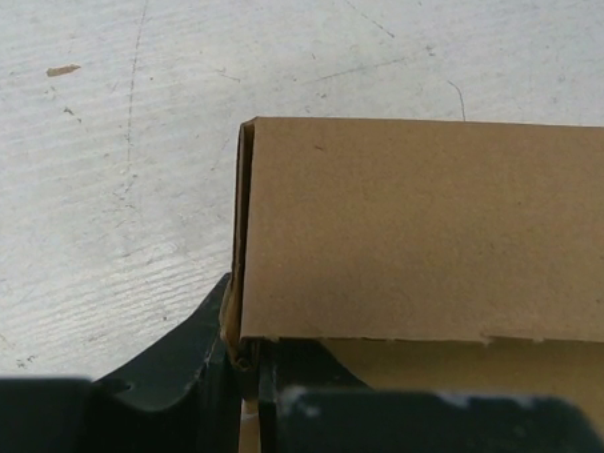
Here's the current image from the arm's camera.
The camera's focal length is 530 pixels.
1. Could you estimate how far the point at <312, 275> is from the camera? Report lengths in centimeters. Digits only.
9.3
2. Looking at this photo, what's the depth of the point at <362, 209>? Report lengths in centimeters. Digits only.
10.0
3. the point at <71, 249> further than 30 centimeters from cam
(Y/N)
N.
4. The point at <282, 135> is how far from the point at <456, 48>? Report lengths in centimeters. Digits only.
14.1
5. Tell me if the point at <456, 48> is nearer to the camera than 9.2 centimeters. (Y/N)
N.
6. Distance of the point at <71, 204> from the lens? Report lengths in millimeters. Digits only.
186
